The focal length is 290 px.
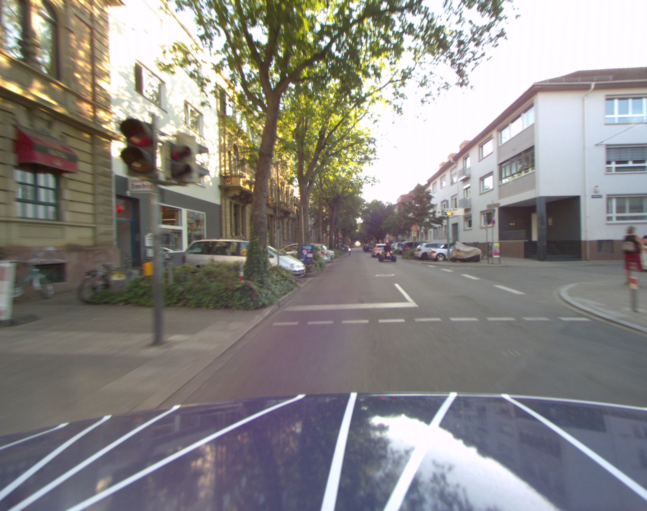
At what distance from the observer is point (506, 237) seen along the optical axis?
70.2ft

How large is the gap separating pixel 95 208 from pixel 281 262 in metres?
6.10

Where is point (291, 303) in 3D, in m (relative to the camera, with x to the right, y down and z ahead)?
(-0.84, 1.36, 8.60)

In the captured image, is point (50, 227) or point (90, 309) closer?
point (90, 309)

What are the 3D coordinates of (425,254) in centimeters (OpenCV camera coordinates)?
(844, -8, 2327)

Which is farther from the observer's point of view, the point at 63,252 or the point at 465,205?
the point at 465,205

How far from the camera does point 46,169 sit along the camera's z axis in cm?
842

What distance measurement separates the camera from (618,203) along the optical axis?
18923 millimetres

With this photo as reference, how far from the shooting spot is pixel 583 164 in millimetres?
16136

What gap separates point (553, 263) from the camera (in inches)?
662

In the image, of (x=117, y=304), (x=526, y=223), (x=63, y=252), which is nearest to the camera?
(x=117, y=304)

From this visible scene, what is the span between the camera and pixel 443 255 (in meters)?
20.6

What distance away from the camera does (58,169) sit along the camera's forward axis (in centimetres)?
871

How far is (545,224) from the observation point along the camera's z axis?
16.5 meters

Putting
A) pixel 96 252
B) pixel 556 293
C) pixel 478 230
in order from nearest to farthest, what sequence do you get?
pixel 556 293
pixel 96 252
pixel 478 230

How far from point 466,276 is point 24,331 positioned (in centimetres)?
1423

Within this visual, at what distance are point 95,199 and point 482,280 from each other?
14.4 m

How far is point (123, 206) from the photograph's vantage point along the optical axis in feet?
42.5

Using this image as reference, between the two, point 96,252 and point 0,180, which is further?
point 96,252

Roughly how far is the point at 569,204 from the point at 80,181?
24.6 metres

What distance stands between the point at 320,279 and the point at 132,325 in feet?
26.7

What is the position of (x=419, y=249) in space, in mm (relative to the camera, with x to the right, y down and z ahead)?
(8208, -507, 23950)

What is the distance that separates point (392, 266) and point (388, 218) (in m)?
40.1
